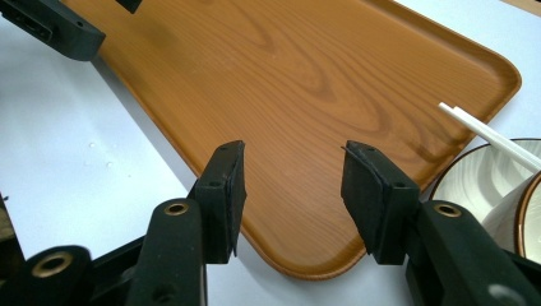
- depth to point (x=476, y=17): 29.5cm
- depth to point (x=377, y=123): 20.3cm
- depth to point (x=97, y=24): 25.8cm
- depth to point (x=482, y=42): 27.1cm
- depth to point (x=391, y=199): 7.3cm
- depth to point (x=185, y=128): 19.5cm
